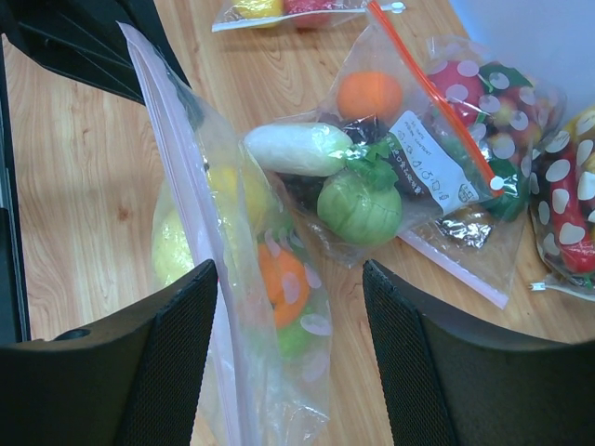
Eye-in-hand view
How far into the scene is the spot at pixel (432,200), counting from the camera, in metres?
0.385 m

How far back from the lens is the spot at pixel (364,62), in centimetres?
39.9 cm

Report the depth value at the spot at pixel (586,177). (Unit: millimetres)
373 mm

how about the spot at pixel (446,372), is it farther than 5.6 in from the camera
no

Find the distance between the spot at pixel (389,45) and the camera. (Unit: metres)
0.393 m

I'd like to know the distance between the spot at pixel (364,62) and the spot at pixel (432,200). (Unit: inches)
6.7 in

